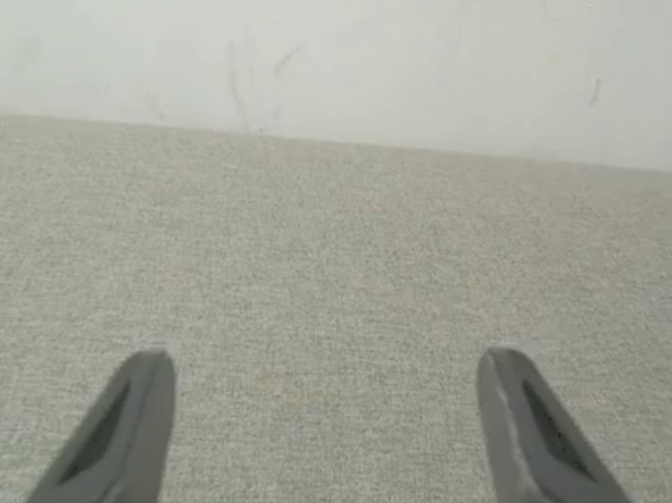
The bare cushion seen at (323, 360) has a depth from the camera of 26 centimeters.
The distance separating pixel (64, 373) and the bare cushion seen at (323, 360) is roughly 8 centimeters.
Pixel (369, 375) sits 26 centimeters from the camera.
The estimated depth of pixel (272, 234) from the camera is 33 centimeters.
